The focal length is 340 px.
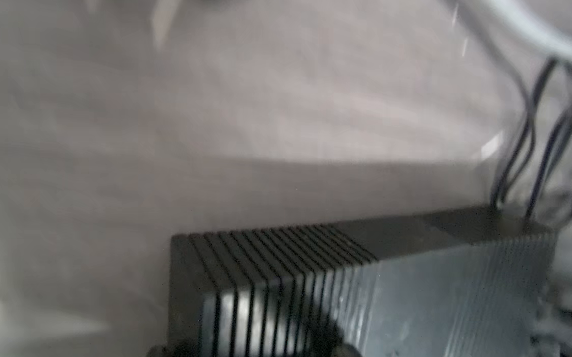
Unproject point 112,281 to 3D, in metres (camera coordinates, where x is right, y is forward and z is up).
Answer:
(-0.045, 0.084, -0.025)

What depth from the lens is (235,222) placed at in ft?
0.322

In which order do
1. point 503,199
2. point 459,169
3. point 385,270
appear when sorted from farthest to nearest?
1. point 503,199
2. point 459,169
3. point 385,270

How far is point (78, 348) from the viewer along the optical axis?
8.4 cm

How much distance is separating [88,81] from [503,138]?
0.509 ft

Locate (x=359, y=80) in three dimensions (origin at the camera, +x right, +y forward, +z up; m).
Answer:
(0.022, 0.107, 0.028)

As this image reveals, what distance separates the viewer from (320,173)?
0.109m

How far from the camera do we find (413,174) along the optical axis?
131 mm

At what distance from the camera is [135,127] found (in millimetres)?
77

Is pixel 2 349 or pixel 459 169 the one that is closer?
pixel 2 349

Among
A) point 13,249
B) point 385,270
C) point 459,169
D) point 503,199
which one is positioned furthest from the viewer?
point 503,199

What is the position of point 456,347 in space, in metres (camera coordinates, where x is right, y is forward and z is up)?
(0.055, 0.122, -0.052)

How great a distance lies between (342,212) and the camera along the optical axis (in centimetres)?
11.8

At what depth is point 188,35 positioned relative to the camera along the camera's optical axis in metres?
0.078

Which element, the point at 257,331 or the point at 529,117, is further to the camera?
the point at 529,117

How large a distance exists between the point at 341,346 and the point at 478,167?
96 millimetres

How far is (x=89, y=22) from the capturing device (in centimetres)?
6.7

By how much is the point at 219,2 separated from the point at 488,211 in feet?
0.432

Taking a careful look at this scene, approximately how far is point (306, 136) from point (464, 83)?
6.7cm

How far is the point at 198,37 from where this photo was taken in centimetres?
8.0

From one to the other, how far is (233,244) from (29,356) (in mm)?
56

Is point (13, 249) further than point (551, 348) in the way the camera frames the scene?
No
